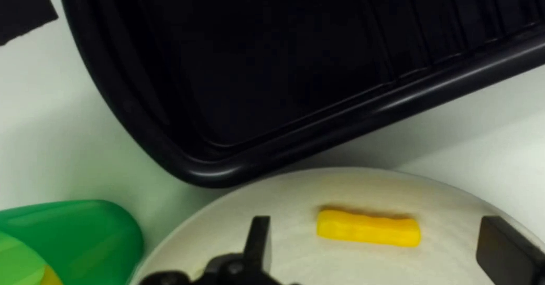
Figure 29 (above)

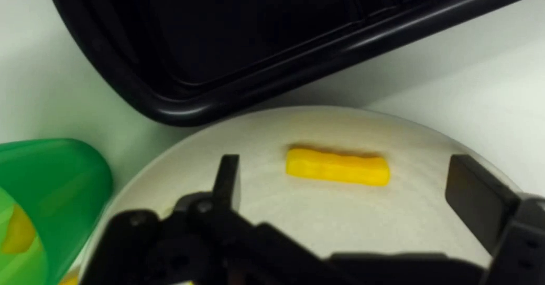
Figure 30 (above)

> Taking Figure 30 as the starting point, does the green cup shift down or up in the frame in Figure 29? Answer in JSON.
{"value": "down"}
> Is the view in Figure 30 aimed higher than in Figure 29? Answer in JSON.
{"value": "no"}
